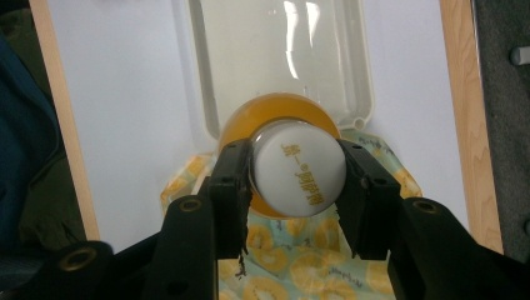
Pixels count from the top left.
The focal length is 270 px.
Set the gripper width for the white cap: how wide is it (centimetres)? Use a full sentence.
The width across the white cap works out to 3.1 centimeters.
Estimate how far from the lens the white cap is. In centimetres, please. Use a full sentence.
In this image, the depth of the white cap is roughly 9.0 centimeters.
